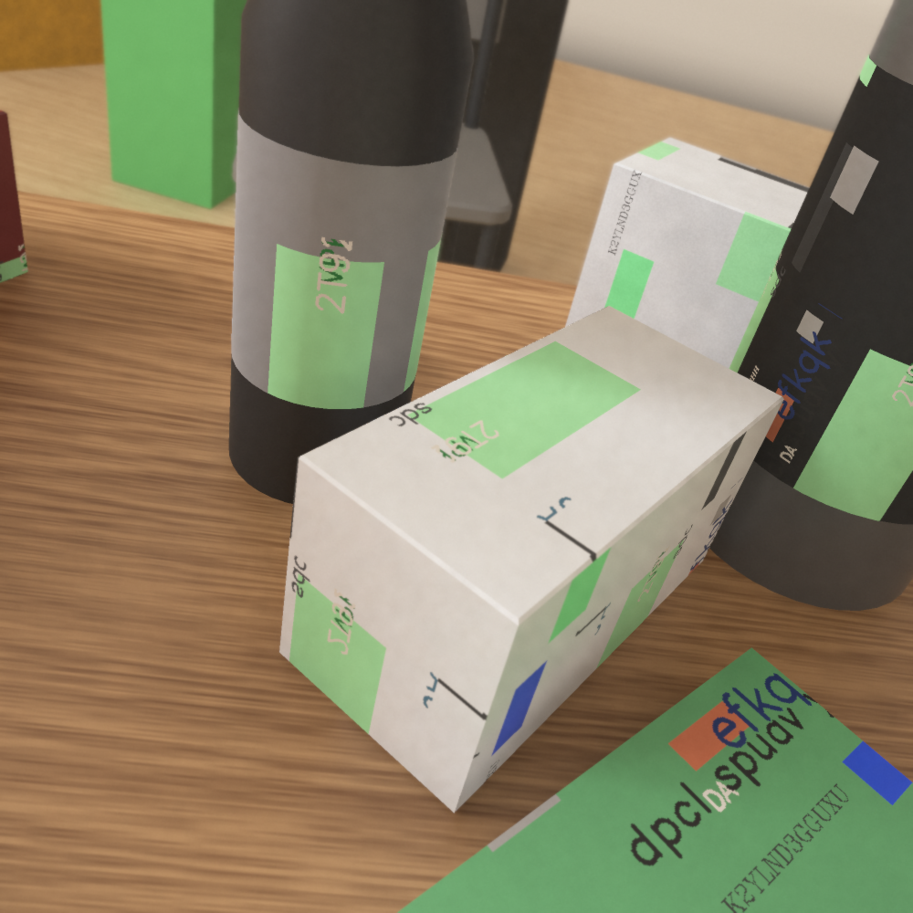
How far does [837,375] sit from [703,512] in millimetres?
55

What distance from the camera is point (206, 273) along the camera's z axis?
39.1cm

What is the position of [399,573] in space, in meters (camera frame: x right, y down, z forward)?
(-0.012, 0.025, 0.184)

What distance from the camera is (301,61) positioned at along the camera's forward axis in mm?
201

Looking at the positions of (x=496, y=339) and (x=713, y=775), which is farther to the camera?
(x=496, y=339)

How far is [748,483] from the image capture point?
28.3 cm

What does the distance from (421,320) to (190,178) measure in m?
2.14

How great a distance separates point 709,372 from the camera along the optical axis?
0.845 ft

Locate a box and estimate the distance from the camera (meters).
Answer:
(509, 537), 0.183 meters

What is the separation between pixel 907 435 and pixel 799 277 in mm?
56

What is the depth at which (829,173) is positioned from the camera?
0.25 m

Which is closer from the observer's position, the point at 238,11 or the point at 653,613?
the point at 653,613

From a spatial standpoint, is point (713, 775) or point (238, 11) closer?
point (713, 775)

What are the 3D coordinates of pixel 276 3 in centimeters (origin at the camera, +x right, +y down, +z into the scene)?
(-4.2, -10.6, 20.0)

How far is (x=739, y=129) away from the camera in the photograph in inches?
153.47

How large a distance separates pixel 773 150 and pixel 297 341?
156.38 inches

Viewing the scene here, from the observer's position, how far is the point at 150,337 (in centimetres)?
34.3

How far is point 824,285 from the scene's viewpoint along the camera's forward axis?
9.68 inches
